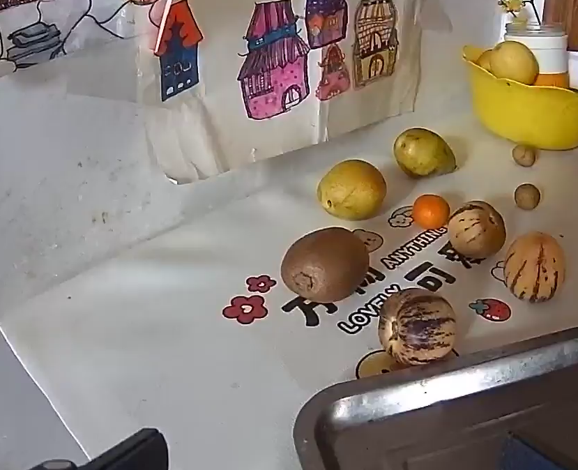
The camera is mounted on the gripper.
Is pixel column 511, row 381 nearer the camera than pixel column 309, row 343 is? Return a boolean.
True
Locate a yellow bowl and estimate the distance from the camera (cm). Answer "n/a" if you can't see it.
column 536, row 107, 55.9 centimeters
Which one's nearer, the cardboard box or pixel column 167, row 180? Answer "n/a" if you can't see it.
n/a
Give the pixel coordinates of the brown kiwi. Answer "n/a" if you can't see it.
column 325, row 262
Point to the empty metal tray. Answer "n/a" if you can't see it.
column 572, row 376
